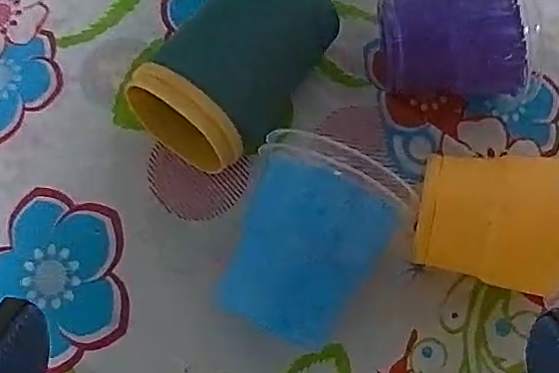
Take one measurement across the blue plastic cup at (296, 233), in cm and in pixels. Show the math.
True span ≈ 6.1 cm
Opposite edges: (246, 208), (372, 271)
Span in pixels = √((372 - 246)² + (271 - 208)²) = 141 px
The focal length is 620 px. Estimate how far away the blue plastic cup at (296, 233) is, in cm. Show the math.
Distance from the camera = focal length × true span / span in pixels = 620 × 6.1 / 141 = 26.8 cm
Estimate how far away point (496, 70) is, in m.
0.306
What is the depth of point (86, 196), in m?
0.314
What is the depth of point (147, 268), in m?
0.298
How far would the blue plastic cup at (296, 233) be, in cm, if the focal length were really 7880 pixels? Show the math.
Distance from the camera = focal length × true span / span in pixels = 7880 × 6.1 / 141 = 340.9 cm
